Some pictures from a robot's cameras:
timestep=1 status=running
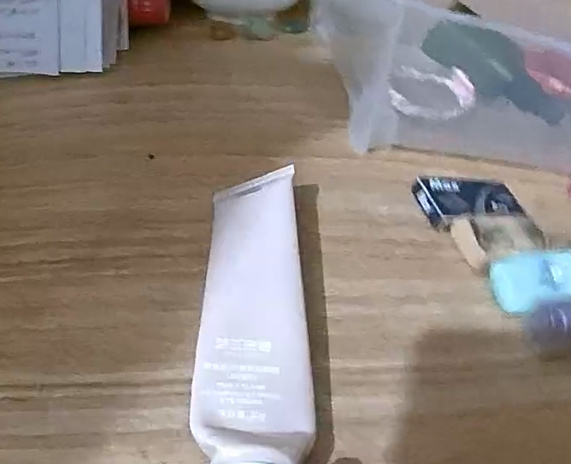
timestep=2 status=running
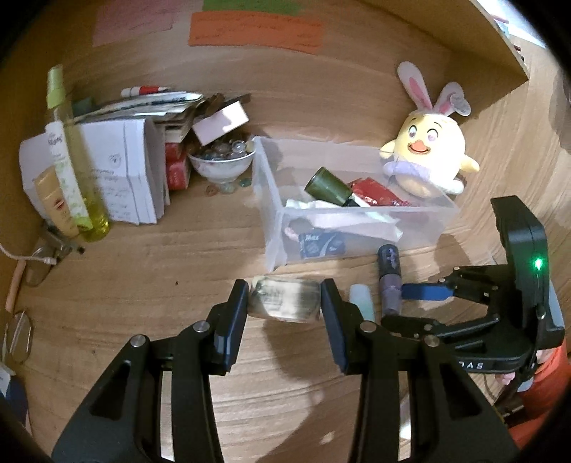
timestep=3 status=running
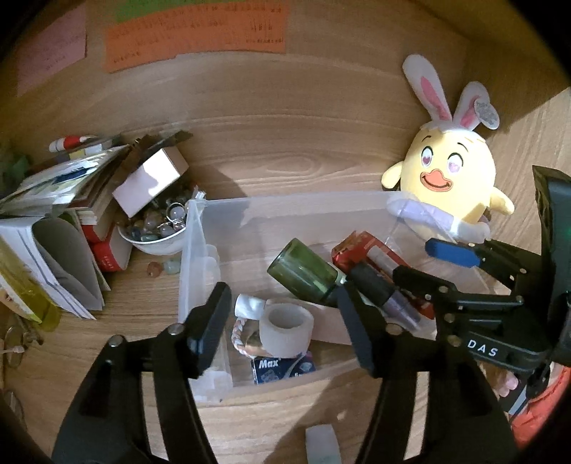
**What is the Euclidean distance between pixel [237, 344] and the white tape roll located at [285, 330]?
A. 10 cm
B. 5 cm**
B. 5 cm

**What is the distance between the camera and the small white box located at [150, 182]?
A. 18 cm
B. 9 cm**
A. 18 cm

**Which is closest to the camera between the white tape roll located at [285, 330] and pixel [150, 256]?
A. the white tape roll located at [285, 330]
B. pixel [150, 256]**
A. the white tape roll located at [285, 330]

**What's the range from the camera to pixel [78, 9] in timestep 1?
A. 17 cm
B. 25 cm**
B. 25 cm

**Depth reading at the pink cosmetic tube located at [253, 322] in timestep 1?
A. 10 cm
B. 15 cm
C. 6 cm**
B. 15 cm

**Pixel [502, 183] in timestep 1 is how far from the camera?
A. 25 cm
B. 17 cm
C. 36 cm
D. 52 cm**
A. 25 cm

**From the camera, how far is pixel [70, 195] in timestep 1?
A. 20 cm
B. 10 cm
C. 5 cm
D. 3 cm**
A. 20 cm

